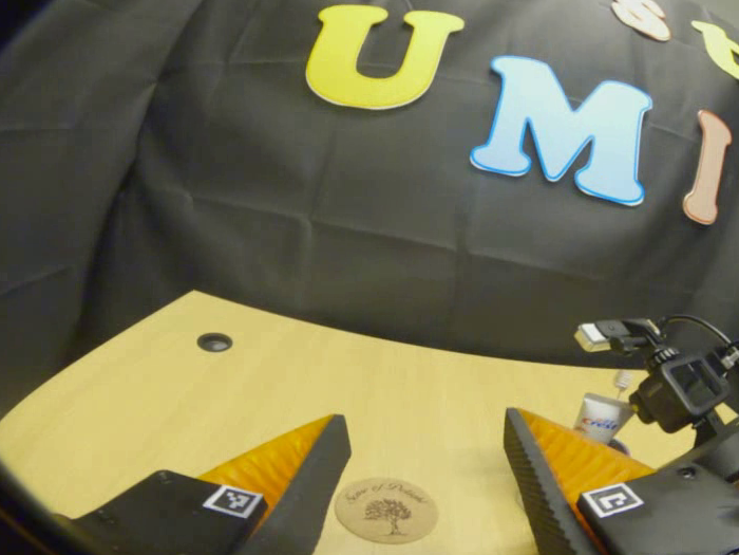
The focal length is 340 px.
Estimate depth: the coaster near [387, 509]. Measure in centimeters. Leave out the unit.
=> 26.7
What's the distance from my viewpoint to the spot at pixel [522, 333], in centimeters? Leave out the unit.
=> 72.9
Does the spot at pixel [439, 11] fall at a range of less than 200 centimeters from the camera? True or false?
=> true
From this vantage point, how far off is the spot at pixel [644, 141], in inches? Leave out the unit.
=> 22.6
